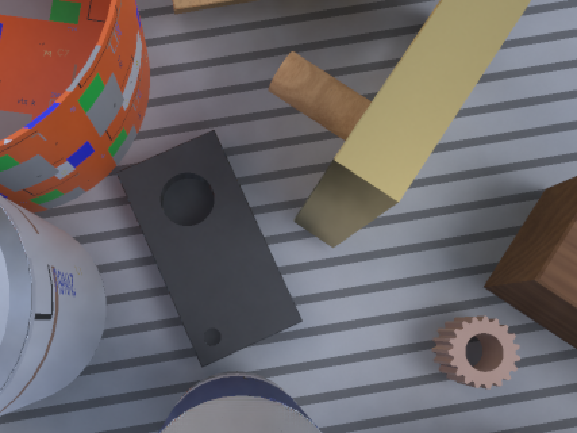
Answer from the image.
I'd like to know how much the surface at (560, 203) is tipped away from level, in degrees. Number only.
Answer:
90
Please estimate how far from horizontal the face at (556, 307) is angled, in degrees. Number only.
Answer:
90
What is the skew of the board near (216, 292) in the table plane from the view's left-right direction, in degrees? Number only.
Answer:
65
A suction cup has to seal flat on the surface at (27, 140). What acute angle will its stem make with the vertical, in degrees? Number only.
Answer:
90
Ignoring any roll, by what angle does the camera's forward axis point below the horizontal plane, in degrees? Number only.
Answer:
79
